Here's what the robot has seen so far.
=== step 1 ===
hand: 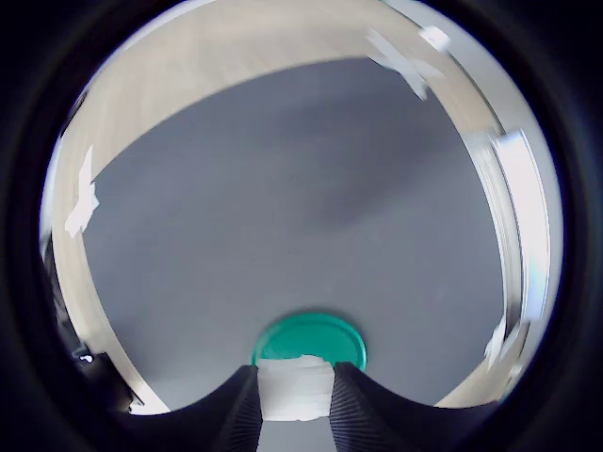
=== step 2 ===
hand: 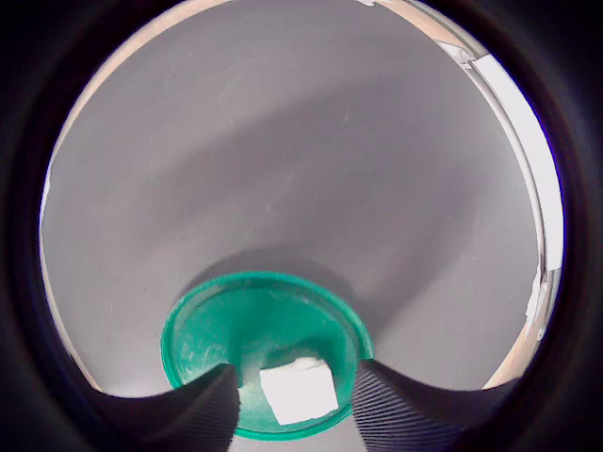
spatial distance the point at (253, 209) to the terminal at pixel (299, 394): 74 mm.
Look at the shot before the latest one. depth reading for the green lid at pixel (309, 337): 175 mm.
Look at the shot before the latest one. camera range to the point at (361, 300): 183 mm.
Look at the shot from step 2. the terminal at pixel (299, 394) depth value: 85 mm.
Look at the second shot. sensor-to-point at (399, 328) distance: 98 mm.
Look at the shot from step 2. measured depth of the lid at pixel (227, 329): 87 mm.
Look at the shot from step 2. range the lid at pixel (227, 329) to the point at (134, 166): 78 mm.
